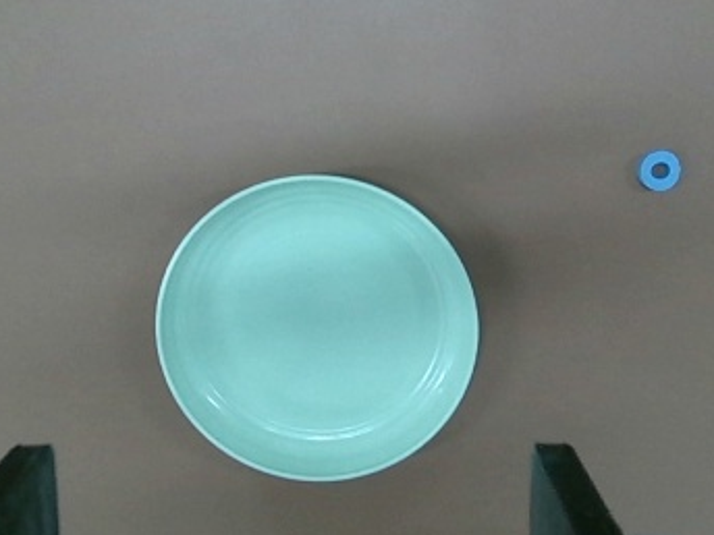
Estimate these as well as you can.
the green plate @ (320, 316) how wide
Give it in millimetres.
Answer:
196
